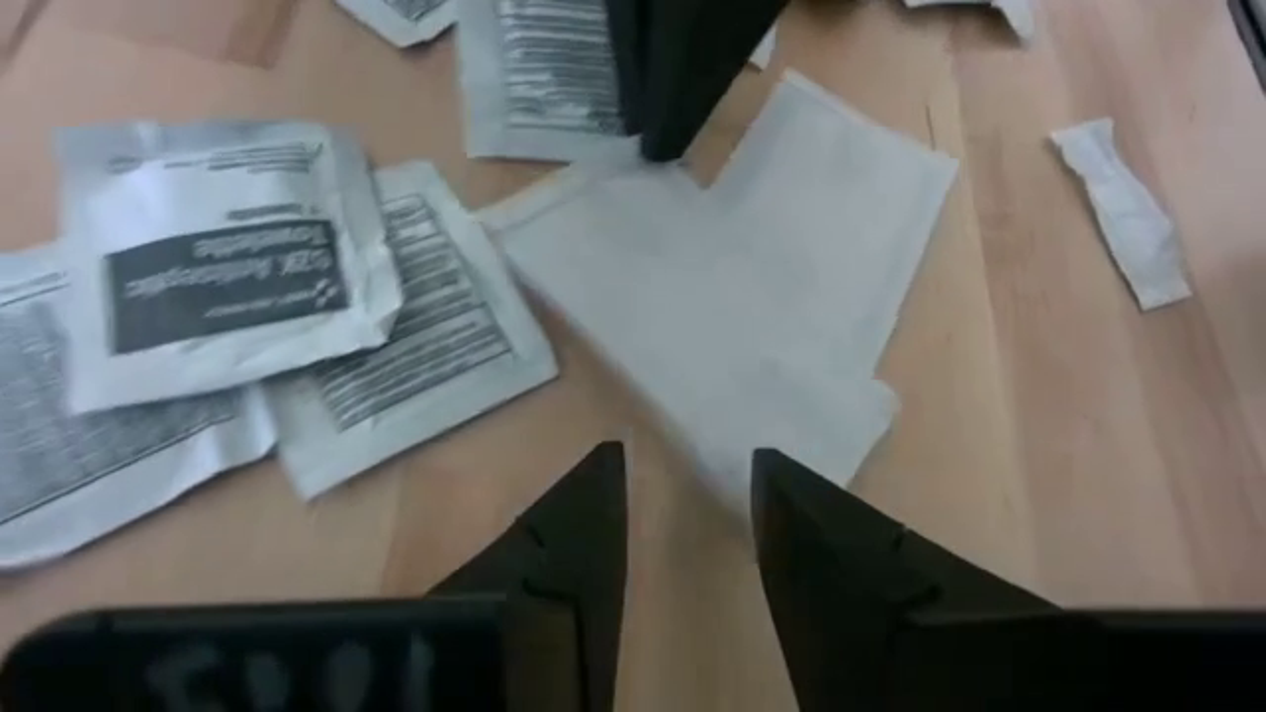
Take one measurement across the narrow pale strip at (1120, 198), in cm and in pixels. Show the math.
Real span ≈ 6.1 cm
Opposite edges: (1083, 124), (1173, 301)
Span in the image = √((1173 - 1083)² + (301 - 124)²) = 199 px
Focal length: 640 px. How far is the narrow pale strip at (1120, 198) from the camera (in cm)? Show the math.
Depth = focal length · real span / span in the image = 640 · 6.1 / 199 = 19.6 cm
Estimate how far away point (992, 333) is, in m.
0.159
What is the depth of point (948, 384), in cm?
15.0
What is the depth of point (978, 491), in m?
0.141
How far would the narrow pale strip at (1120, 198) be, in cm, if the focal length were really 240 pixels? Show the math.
Depth = focal length · real span / span in the image = 240 · 6.1 / 199 = 7.4 cm
